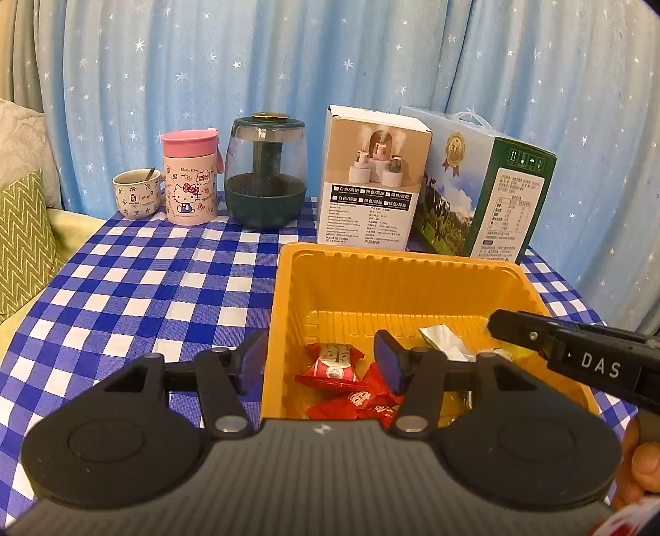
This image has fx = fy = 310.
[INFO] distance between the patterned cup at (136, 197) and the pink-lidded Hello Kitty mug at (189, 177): 4.0 inches.
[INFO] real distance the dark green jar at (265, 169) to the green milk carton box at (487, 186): 11.9 inches.
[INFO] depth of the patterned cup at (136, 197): 16.5 inches.
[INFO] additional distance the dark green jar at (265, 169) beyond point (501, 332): 10.4 inches.
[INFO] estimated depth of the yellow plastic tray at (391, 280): 12.0 inches.
